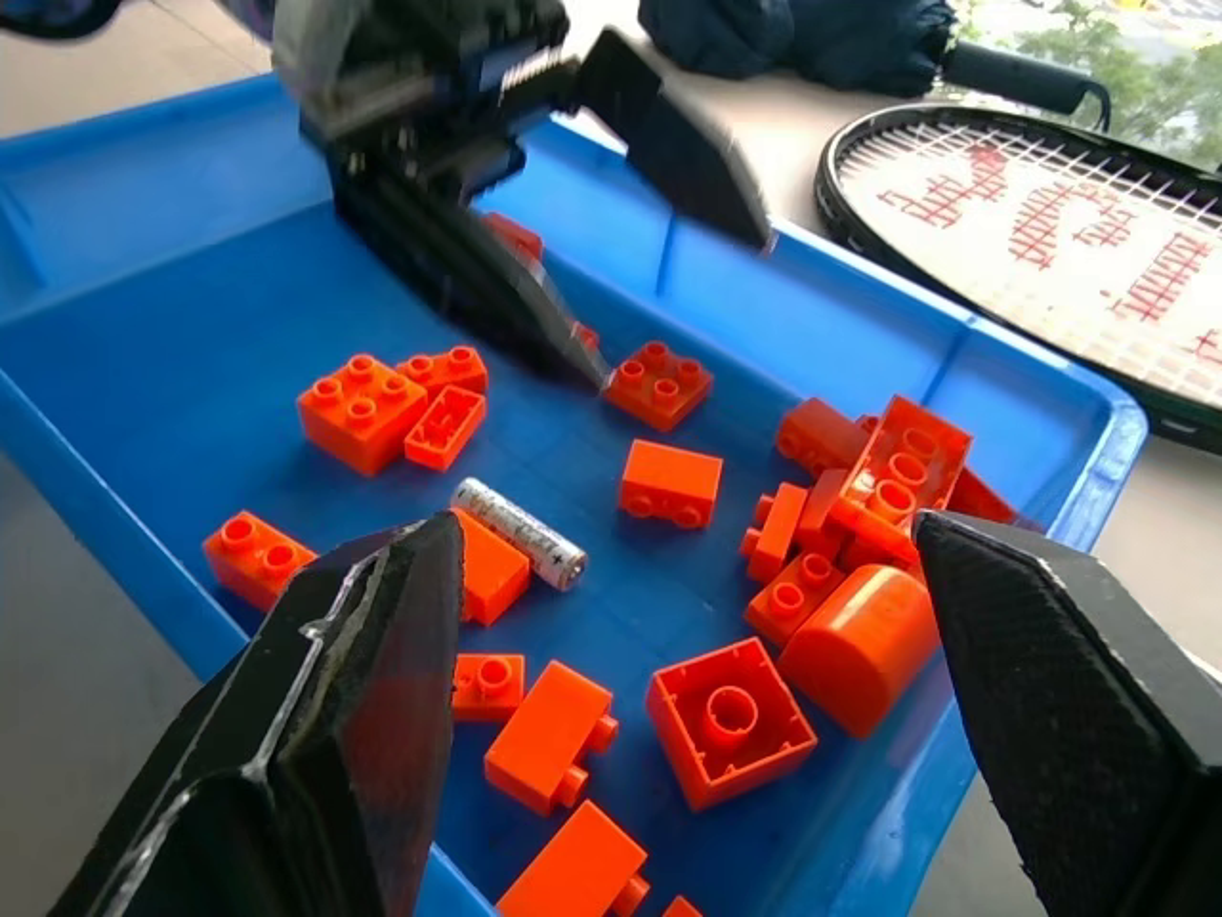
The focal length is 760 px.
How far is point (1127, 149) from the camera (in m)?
0.49
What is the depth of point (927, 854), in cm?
13.1
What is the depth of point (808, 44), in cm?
53.7
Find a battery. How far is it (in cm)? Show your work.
Pixel: (518, 533)
Endpoints: (459, 487), (579, 577)
Size in pixels = √((579 − 459)² + (577 − 487)²) = 150 px
True size ≈ 4.6 cm
Distance from the camera = focal length × true size / size in pixels = 760 × 4.6 / 150 = 23.3 cm
